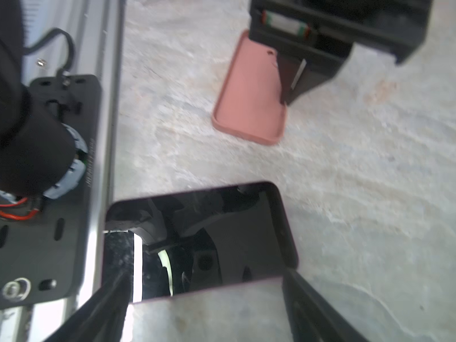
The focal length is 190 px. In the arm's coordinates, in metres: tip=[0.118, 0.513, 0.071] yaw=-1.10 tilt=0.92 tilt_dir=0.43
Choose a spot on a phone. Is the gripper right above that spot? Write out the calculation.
Phone: at (228, 237)
Spot straight below the gripper: (200, 277)
Error right in the picture ≈ 0.023 m
Error up in the picture ≈ 0.027 m
Picture right, in the arm's axes = (cos(yaw), sin(yaw)) = (cos(-1.10), sin(-1.10)) = (0.454, -0.891)
Picture up, in the arm's axes = (-sin(yaw), cos(yaw)) = (0.891, 0.454)
Move = error right × picture right + error up × picture up = 0.023 × (0.454, -0.891) + 0.027 × (0.891, 0.454) = (0.034, -0.008) m
Goal = tip + move = (0.118, 0.513) + (0.034, -0.008) = (0.152, 0.505) m
Length of the move = √(0.034² + (-0.008)²) = 0.035 m
Lined up (within 0.02 m)? 0.035 ≥ 0.02, so no
